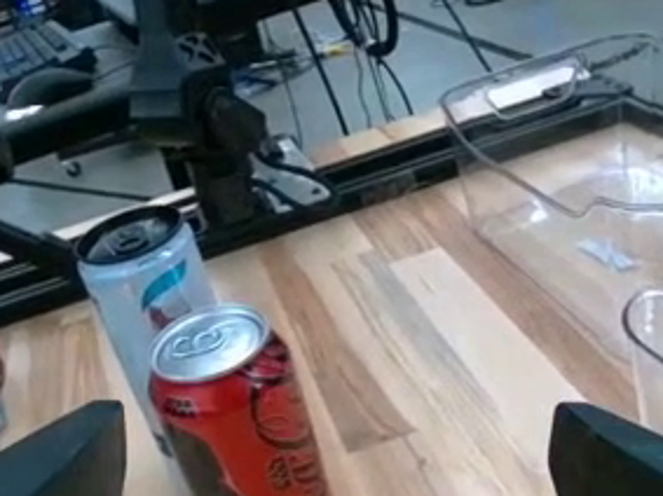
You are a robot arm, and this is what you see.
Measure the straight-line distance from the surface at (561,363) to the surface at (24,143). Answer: 0.79 metres.
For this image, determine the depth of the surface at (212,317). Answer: 0.34 metres.
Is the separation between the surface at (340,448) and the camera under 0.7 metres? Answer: Yes.
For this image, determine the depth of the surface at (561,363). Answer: 0.45 metres.
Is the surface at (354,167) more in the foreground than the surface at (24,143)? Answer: Yes.
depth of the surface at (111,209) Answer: 0.85 metres.
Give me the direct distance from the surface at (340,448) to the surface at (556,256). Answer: 0.23 metres.
